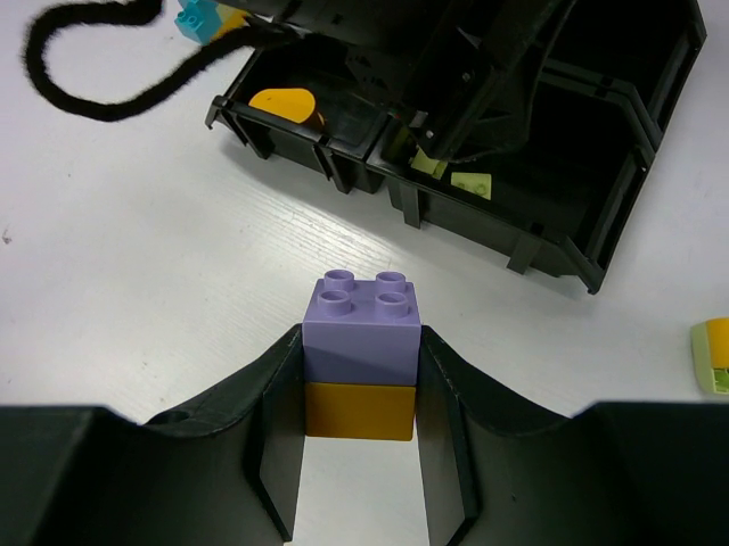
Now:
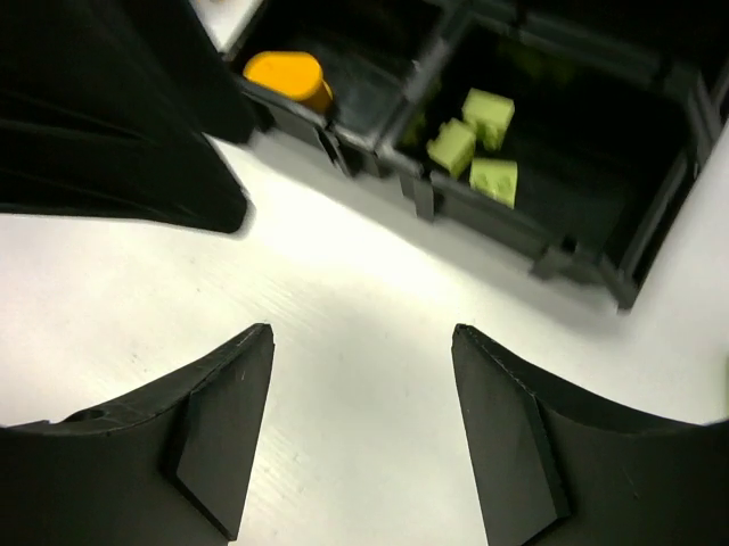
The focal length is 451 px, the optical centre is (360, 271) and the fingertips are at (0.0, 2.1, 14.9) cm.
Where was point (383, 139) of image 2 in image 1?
[372, 149]
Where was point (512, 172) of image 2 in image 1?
[486, 180]
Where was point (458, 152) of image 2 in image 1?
[438, 163]
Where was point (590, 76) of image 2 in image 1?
[545, 91]
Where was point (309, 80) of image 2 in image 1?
[305, 109]
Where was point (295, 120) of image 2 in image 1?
[293, 139]
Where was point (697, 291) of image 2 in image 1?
[656, 276]
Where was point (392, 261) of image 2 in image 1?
[384, 264]
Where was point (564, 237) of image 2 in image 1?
[532, 222]
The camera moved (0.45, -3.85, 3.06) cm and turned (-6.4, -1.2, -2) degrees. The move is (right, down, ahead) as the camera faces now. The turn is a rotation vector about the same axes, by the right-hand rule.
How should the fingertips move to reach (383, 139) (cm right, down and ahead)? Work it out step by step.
Match in image 1: (372, 149)
Lens distortion: small
Without the rotation = (372, 149) rotated by (6.4, 1.2, 2) degrees = (387, 94)
Shift in y = 94 - 139 = -45 px
Pixels from centre = 94 - 271 = -177 px
Depth = (focal length * move down - pixels from centre * move ahead) / shift = (451 * (-3.85) - (-177) * 3.06) / (-45) = (-1736.35 - (-541.62)) / (-45) = -1194.73 / (-45) = 26.5 cm
Right of the camera = (x - centre x) * depth / focal length = (383 - 360) * 26.5 / 451 = 1.4 cm
Down from the camera = (y - centre y) * depth / focal length = (139 - 271) * 26.5 / 451 = -7.8 cm
Offset = (right, down, depth) - fingertips = (1.4, -7.8, 26.5) - (0.0, 2.1, 14.9) = (1.4, -9.9, 11.6) cm
Between the fingers? no
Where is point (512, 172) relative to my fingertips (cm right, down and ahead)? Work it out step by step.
Match in image 1: (486, 180)
Lens distortion: small
Without the rotation = (486, 180) rotated by (6.4, 1.2, 2) degrees = (504, 130)
Shift in y = 130 - 172 = -42 px
Pixels from centre = 130 - 271 = -141 px
Depth = (focal length * move down - pixels from centre * move ahead) / shift = (451 * (-3.85) - (-141) * 3.06) / (-42) = (-1736.35 - (-431.46)) / (-42) = -1304.89 / (-42) = 31.1 cm
Right of the camera = (x - centre x) * depth / focal length = (512 - 360) * 31.1 / 451 = 10.5 cm
Down from the camera = (y - centre y) * depth / focal length = (172 - 271) * 31.1 / 451 = -6.8 cm
Offset = (right, down, depth) - fingertips = (10.5, -6.8, 31.1) - (0.0, 2.1, 14.9) = (10.5, -8.9, 16.2) cm
Between the fingers? no
